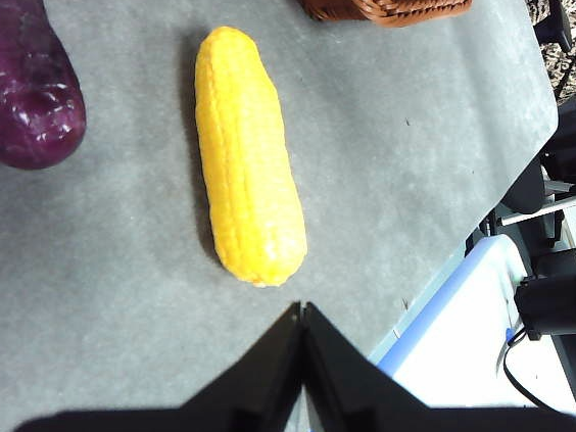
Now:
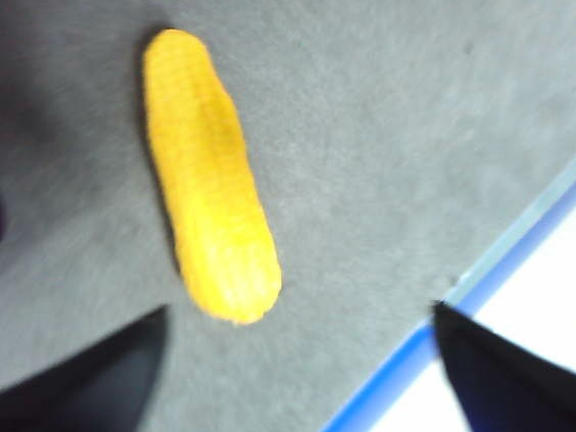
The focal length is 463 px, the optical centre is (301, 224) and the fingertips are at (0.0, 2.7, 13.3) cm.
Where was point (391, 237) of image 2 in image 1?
[362, 254]
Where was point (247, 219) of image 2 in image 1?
[286, 184]
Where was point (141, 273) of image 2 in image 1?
[170, 232]
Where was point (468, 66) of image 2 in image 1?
[408, 135]
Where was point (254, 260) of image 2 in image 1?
[291, 220]
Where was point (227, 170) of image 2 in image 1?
[271, 140]
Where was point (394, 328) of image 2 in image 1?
[366, 337]
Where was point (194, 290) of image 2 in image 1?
[233, 242]
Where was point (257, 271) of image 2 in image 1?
[292, 230]
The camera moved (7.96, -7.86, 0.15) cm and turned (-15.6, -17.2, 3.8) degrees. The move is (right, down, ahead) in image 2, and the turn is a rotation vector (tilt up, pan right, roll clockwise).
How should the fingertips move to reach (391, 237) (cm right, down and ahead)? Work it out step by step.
Same point in image 1: (362, 254)
Lens distortion: small
Corrected for the turn = (362, 254) rotated by (15.6, 17.2, -3.8) degrees = (516, 113)
Parallax in x = 516 - 391 = 125 px
Pixels from centre = 516 - 301 = 215 px
Depth = (focal length × move right - pixels from centre × move ahead) / parallax = (463 × 7.96 - 215 × 0.15) / 125 = (3685.48 - 32.25) / 125 = 3653.23 / 125 = 29.2 cm
Right of the camera = (x - centre x) × depth / focal length = (391 - 301) × 29.2 / 463 = 5.7 cm
Down from the camera = (y - centre y) × depth / focal length = (237 - 224) × 29.2 / 463 = 0.8 cm
From the fingertips = (right, down, depth) - fingertips = (5.7, 0.8, 29.2) - (0.0, 2.7, 13.3) = (5.7, -1.9, 15.9) cm
Between the fingers? no
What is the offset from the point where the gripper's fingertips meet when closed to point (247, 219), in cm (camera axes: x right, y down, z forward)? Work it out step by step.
Same point in image 1: (286, 184)
Lens distortion: small
Corrected for the turn = (286, 184) rotated by (15.6, 17.2, -3.8) degrees = (425, 42)
Parallax in x = 425 - 247 = 178 px
Pixels from centre = 425 - 301 = 124 px
Depth = (focal length × move right - pixels from centre × move ahead) / parallax = (463 × 7.96 - 124 × 0.15) / 178 = (3685.48 - 18.6) / 178 = 3666.88 / 178 = 20.6 cm
Right of the camera = (x - centre x) × depth / focal length = (247 - 301) × 20.6 / 463 = -2.4 cm
Down from the camera = (y - centre y) × depth / focal length = (219 - 224) × 20.6 / 463 = -0.2 cm
From the fingertips = (right, down, depth) - fingertips = (-2.4, -0.2, 20.6) - (0.0, 2.7, 13.3) = (-2.4, -2.9, 7.3) cm
Between the fingers? no
